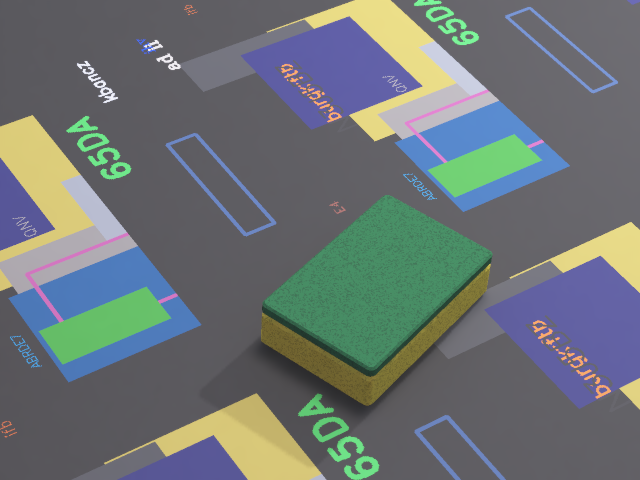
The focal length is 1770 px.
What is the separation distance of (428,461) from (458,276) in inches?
3.51

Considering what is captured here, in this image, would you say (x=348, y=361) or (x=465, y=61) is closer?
(x=348, y=361)

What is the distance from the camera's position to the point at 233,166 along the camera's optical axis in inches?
34.05

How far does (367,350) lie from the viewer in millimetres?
748

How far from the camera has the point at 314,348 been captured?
0.758m

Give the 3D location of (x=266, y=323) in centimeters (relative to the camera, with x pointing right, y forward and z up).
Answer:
(-2.3, 77.0, -3.6)

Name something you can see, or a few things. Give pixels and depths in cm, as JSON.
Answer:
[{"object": "sponge", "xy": [375, 298], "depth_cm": 77.0}]

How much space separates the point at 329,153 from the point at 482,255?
118 mm

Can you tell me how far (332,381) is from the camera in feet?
2.502

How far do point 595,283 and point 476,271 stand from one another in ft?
0.221

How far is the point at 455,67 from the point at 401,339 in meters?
0.223

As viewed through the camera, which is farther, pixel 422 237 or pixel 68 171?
pixel 68 171

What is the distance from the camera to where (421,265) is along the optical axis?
30.96 inches

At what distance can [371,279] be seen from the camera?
77.9 centimetres

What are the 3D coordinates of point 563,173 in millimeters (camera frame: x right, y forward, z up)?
(120, 874, 33)

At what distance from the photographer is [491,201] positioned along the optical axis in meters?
0.857

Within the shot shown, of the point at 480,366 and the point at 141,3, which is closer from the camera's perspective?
the point at 480,366

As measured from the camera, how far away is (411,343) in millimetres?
763
